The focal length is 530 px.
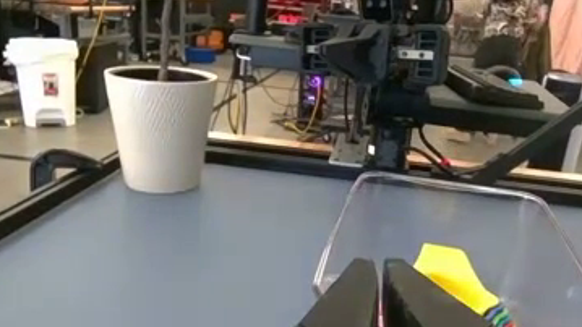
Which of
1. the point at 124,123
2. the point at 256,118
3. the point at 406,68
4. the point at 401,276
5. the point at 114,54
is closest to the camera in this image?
the point at 401,276

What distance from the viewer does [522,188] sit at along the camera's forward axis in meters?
0.735

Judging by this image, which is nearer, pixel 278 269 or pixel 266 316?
pixel 266 316

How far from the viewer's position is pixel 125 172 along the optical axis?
2.178 feet

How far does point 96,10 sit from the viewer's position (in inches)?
186.15

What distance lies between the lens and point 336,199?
67.9 cm

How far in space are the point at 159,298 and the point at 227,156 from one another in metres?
0.373

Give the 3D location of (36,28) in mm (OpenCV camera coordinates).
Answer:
(-2209, -1176, 4804)

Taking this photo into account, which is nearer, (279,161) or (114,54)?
(279,161)

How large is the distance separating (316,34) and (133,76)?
243mm

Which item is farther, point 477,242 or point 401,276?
point 477,242

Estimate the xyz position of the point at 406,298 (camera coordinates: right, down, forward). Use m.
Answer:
(0.019, 0.022, 0.083)

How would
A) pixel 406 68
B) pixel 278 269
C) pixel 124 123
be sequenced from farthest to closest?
pixel 124 123 → pixel 406 68 → pixel 278 269

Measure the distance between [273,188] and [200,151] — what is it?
0.352ft

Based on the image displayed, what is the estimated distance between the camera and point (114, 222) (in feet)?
1.869

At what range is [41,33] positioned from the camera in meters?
4.849

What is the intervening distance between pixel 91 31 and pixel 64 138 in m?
1.621

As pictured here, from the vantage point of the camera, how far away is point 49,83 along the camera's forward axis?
3989 mm

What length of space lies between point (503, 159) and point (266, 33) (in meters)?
0.731

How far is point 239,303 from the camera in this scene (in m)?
0.436

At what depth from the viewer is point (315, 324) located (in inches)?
2.88

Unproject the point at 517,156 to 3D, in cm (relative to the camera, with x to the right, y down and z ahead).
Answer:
(32.0, -1.0, 71.7)

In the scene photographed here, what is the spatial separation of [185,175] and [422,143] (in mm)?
348
